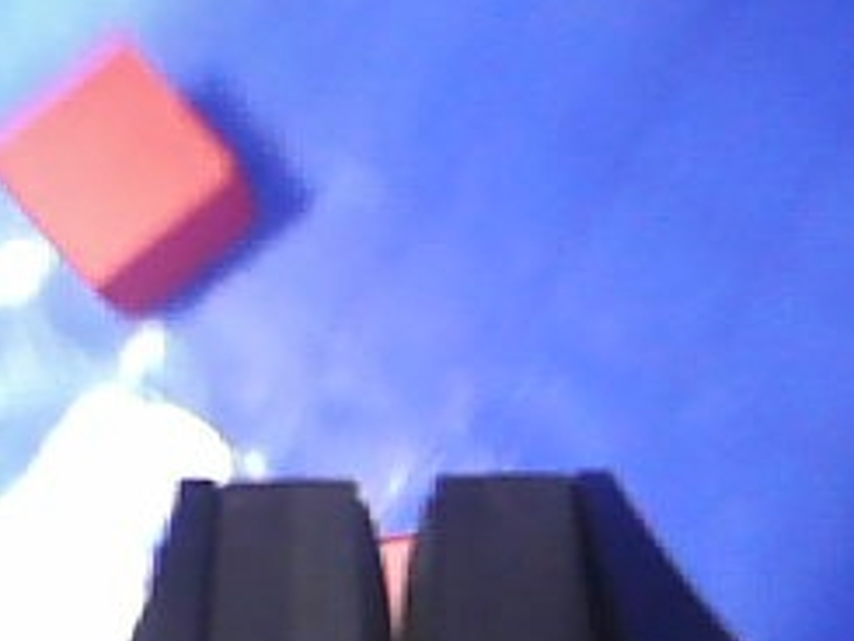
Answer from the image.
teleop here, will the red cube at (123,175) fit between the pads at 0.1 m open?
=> Yes
